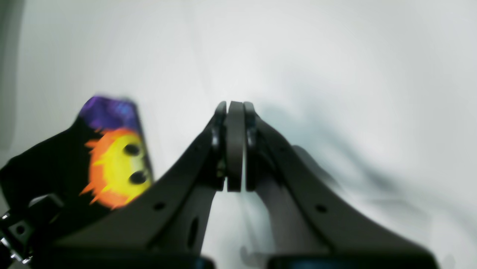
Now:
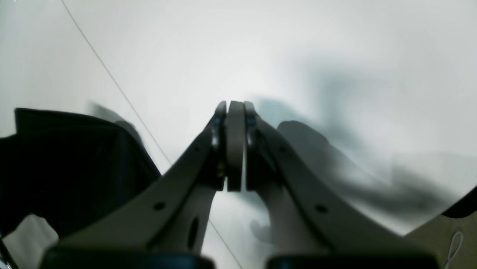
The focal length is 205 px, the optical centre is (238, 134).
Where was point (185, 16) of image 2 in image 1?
[305, 51]
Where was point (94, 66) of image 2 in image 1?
[183, 57]
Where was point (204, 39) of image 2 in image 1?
[317, 82]
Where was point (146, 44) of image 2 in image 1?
[251, 61]
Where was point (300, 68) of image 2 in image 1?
[411, 153]
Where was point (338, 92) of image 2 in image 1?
[442, 192]
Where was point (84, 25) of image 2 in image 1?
[186, 12]
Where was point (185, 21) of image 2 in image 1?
[303, 56]
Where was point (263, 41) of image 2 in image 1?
[381, 111]
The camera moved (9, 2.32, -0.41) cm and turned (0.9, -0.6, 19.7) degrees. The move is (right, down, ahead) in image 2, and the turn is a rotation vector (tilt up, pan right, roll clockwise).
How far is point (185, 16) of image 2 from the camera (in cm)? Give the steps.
Match in image 1: (305, 51)
Lens distortion: small
Without the rotation = (305, 51) rotated by (-0.9, 0.6, -19.7) degrees = (276, 36)
Disparity in x = 276 - 185 = 91 px
Pixels from centre = 276 - 238 = 38 px
Depth = (focal length · move right - pixels from centre · move ahead) / disparity = (205 · 9 - 38 · (-0.41)) / 91 = (1845 - (-15.58)) / 91 = 1860.58 / 91 = 20.4 cm
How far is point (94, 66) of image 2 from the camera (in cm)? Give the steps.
Match in image 1: (183, 57)
Lens distortion: small
Without the rotation = (183, 57) rotated by (-0.9, 0.6, -19.7) degrees = (164, 83)
Disparity in x = 164 - 94 = 70 px
Pixels from centre = 164 - 238 = -74 px
Depth = (focal length · move right - pixels from centre · move ahead) / disparity = (205 · 9 - (-74) · (-0.41)) / 70 = (1845 - 30.34) / 70 = 1814.66 / 70 = 25.9 cm
